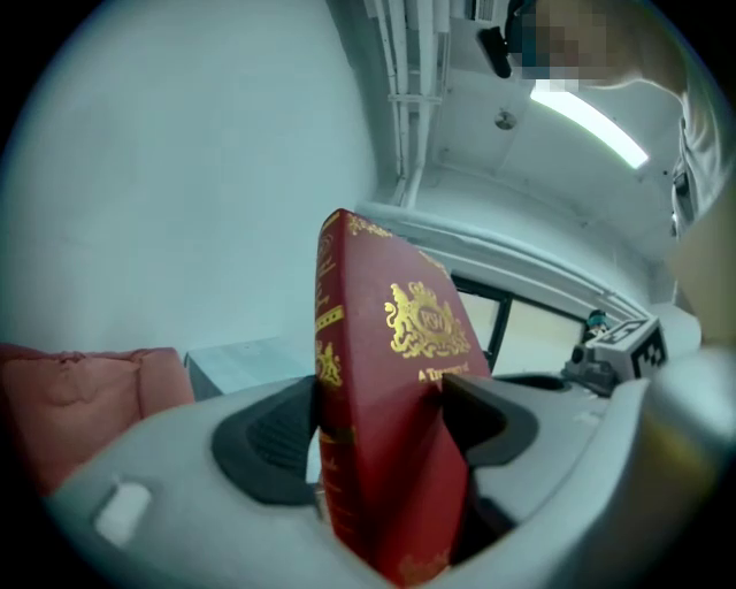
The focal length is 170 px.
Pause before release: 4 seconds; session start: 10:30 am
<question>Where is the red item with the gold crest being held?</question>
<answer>Between the gripper's jaws</answer>
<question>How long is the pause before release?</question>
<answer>4 seconds</answer>
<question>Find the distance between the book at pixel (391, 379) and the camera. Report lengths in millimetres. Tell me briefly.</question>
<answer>About 86 mm from the camera.</answer>
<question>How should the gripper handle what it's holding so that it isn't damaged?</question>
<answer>Hold the book firmly but gently by its covers, and avoid scraping the gold decoration or bending the corners.</answer>
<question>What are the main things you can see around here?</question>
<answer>Book, gripper, reddish cushioned seat, ceiling light, pipes, window</answer>
